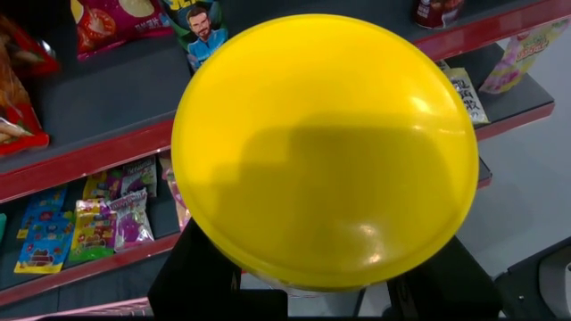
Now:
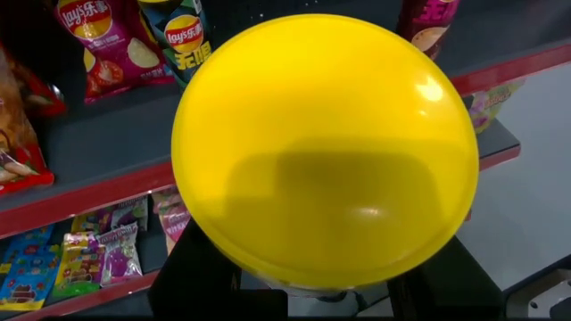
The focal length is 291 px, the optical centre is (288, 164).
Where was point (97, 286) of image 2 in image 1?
[112, 251]
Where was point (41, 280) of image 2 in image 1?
[57, 245]
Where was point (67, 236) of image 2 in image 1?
[79, 203]
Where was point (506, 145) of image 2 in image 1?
[537, 103]
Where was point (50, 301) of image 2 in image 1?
[68, 265]
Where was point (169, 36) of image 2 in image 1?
out of view
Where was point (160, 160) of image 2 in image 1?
[159, 117]
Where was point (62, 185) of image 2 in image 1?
[59, 146]
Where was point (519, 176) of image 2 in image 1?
[546, 137]
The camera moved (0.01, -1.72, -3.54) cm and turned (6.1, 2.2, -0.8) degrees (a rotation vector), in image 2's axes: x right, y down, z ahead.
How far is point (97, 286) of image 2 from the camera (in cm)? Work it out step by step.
Match in image 1: (112, 251)
Lens distortion: small
Without the rotation = (112, 251) rotated by (-6.1, -2.2, 0.8) degrees = (88, 286)
Shift in x = 88 − 97 = -9 px, too small to triangulate
Depth by eye ≈ 70.8 cm
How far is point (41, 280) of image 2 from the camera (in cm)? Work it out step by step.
Match in image 1: (57, 245)
Lens distortion: too large to triangulate
Depth by eye ≈ 72.1 cm
